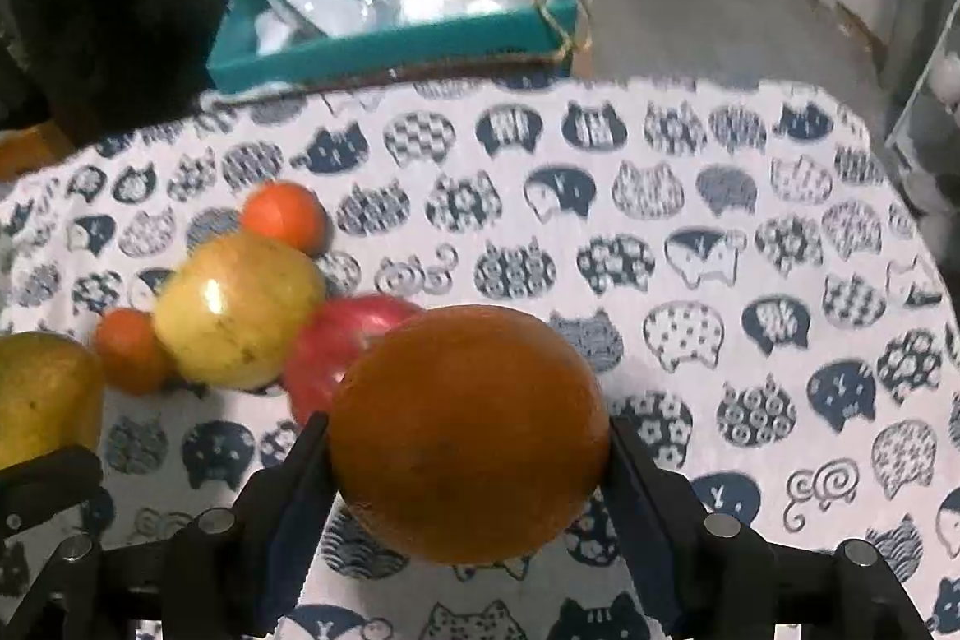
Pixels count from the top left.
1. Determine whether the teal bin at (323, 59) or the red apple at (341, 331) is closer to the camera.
The red apple is closer to the camera.
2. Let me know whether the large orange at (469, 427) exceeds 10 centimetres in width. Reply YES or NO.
NO
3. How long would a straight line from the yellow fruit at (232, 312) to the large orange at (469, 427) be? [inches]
approx 5.4 inches
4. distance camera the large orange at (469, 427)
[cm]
Around 9.1 centimetres.
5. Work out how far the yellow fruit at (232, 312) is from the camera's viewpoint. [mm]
Estimated at 189 millimetres.
